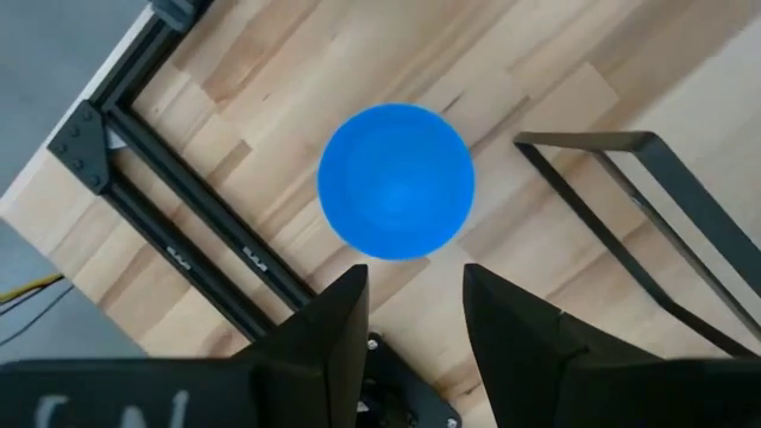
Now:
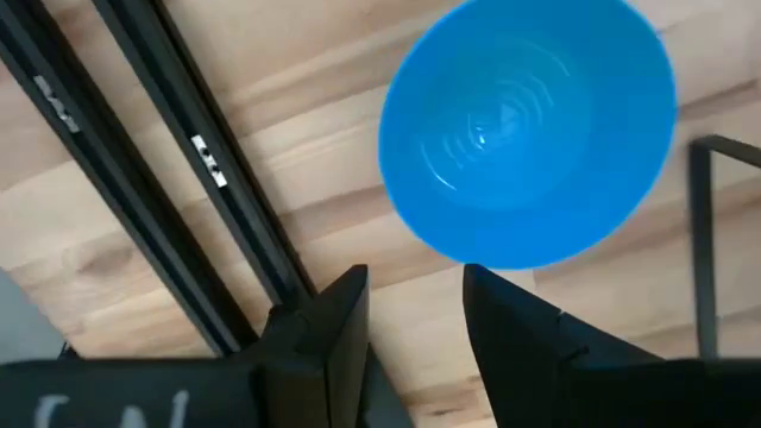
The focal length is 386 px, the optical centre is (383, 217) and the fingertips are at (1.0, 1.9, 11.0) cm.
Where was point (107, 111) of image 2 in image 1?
[200, 252]
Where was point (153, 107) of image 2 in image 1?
[222, 242]
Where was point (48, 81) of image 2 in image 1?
[172, 247]
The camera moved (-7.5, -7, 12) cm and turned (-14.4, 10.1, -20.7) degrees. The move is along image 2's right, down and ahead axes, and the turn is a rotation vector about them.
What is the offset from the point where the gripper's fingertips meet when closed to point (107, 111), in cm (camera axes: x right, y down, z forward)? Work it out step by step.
Same point in image 1: (200, 252)
Lens distortion: small
With the camera's turn undone = (200, 252) rotated by (14.4, -10.1, 20.7) degrees = (119, 64)
Disparity in y = 64 - 111 = -47 px
Pixels from centre = 64 - 217 = -153 px
Depth = (focal length · move down - pixels from centre · move ahead) / disparity = (386 · (-7) - (-153) · 12) / (-47) = (-2702 - (-1836)) / (-47) = -866 / (-47) = 18.4 cm
Right of the camera ≈ -13.4 cm
Down from the camera ≈ -5.1 cm
From the fingertips = (right, down, depth) - fingertips = (-13.4, -5.1, 18.4) - (1.0, 1.9, 11.0) = (-14.4, -7.0, 7.4) cm
Would the fingertips close on that exact spot? no
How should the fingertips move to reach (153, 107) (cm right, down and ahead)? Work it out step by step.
Same point in image 1: (222, 242)
Lens distortion: small
With the camera's turn undone = (222, 242) rotated by (14.4, -10.1, 20.7) degrees = (149, 63)
Disparity in y = 63 - 107 = -44 px
Pixels from centre = 63 - 217 = -154 px
Depth = (focal length · move down - pixels from centre · move ahead) / disparity = (386 · (-7) - (-154) · 12) / (-44) = (-2702 - (-1848)) / (-44) = -854 / (-44) = 19.4 cm
Right of the camera = (x - centre x) · depth / focal length = (153 - 383) · 19.4 / 386 = -11.6 cm
Down from the camera = (y - centre y) · depth / focal length = (107 - 217) · 19.4 / 386 = -5.5 cm
From the fingertips = (right, down, depth) - fingertips = (-11.6, -5.5, 19.4) - (1.0, 1.9, 11.0) = (-12.6, -7.4, 8.4) cm
Would the fingertips close on that exact spot? no
